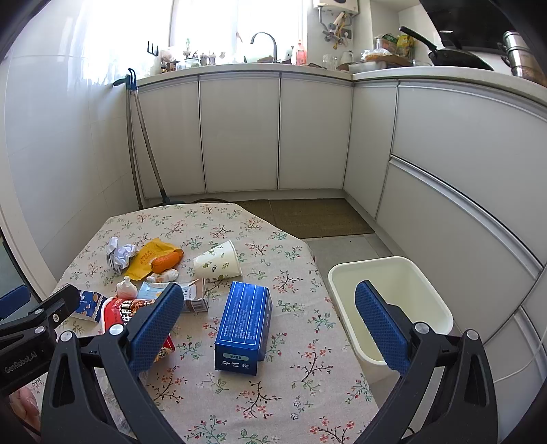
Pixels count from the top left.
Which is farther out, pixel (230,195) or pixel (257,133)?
pixel (230,195)
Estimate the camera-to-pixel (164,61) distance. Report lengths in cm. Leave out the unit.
106.6
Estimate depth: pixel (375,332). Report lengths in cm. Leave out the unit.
8.1
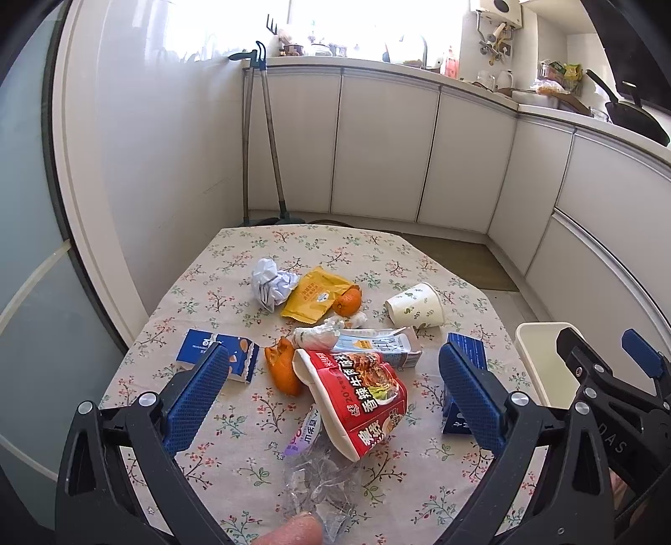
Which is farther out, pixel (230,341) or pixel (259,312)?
pixel (259,312)
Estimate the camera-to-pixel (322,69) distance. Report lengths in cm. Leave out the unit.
77.5
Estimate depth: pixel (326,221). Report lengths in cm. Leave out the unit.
118.4
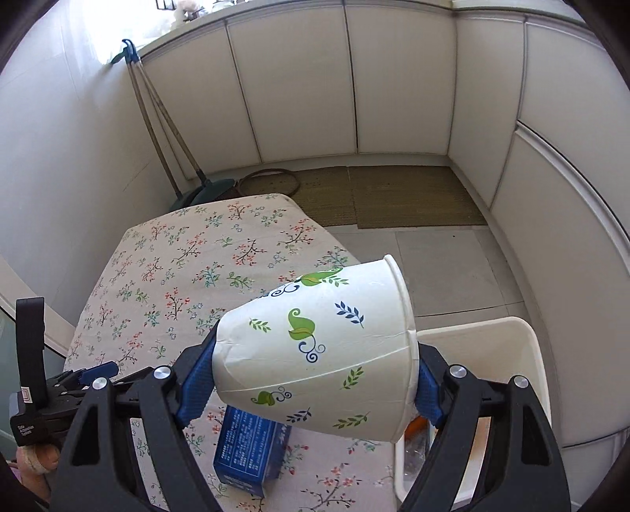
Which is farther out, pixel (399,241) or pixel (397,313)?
pixel (399,241)
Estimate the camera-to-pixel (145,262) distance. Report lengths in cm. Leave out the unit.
40.8
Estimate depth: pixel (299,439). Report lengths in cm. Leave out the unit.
20.9
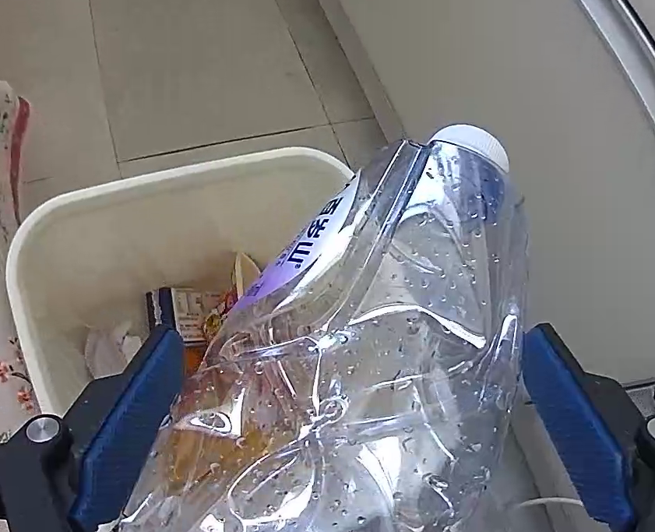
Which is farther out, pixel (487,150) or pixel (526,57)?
pixel (526,57)
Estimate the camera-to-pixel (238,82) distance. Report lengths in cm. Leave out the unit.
60.4
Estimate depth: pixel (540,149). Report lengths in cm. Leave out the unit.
41.9
